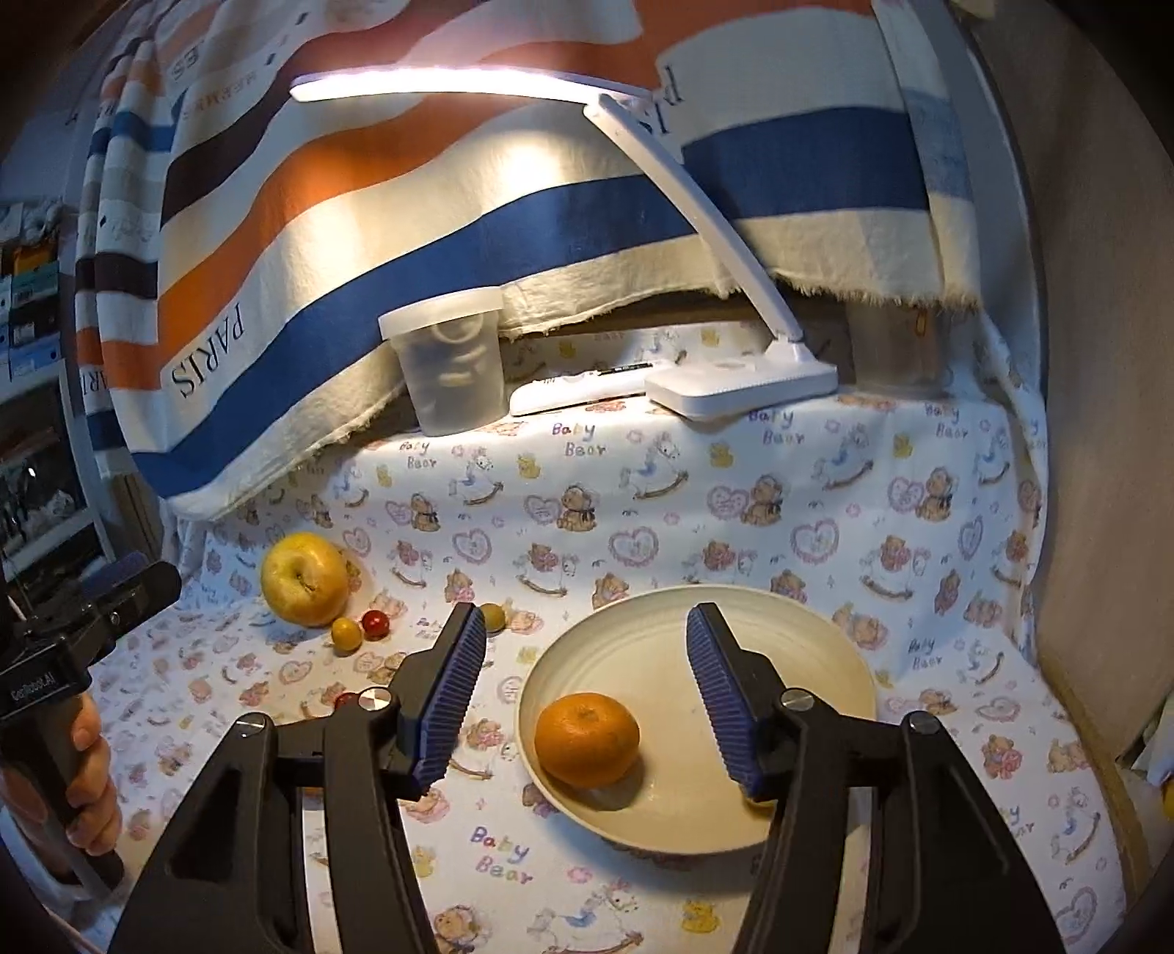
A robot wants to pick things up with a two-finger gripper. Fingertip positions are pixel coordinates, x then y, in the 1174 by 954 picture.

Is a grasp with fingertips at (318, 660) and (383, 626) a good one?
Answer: No

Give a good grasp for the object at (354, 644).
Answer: [[329, 644], [371, 641]]

